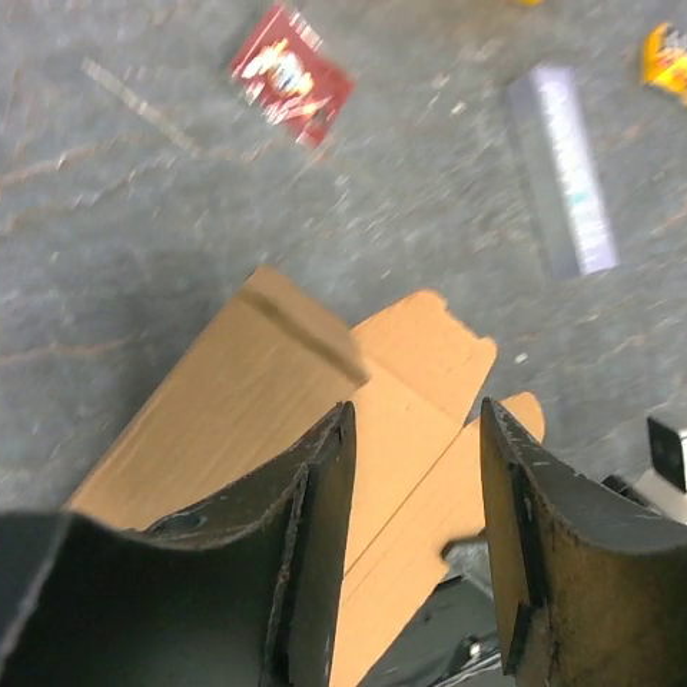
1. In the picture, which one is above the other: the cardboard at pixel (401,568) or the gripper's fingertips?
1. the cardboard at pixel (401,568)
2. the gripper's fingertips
2. the gripper's fingertips
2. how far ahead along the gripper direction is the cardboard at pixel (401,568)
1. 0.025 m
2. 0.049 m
1. 0.025 m
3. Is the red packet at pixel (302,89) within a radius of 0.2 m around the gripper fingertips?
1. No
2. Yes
1. No
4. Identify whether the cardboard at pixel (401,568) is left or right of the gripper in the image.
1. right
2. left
2. left
